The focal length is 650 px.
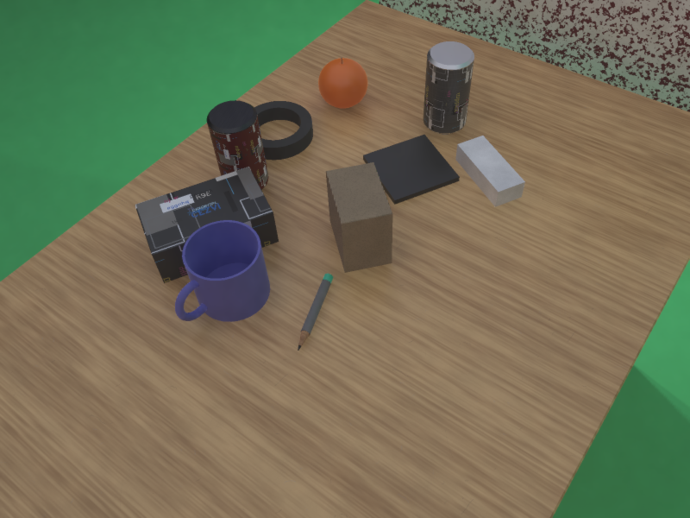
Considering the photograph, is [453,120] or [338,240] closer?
[338,240]

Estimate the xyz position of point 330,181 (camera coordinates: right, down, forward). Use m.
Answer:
(-0.018, -0.095, 0.801)

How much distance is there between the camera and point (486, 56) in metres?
1.11

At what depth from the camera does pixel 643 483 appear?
4.593 feet

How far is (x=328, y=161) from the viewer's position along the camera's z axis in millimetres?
964

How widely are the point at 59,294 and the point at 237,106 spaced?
0.33m

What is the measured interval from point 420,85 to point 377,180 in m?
0.34

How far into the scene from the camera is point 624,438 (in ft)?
4.80

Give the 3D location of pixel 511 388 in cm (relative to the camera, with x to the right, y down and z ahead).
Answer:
(18.5, 14.4, 71.9)

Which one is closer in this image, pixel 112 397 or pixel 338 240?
pixel 112 397

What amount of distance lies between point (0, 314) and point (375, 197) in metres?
0.49

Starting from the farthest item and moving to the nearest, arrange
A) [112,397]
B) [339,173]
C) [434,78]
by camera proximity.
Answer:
[434,78]
[339,173]
[112,397]

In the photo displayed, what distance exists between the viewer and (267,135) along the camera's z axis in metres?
1.01

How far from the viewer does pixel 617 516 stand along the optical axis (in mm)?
1359

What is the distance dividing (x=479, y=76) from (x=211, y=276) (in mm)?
567

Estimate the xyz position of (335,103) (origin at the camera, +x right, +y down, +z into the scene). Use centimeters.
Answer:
(-1.5, -24.2, 100.9)

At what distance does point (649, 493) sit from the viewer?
4.547 feet

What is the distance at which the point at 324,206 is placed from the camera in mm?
905

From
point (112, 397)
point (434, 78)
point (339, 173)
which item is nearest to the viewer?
point (112, 397)

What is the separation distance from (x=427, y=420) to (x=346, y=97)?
521mm

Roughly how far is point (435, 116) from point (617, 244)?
318 millimetres

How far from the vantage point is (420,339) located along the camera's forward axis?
0.76m

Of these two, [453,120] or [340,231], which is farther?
[453,120]
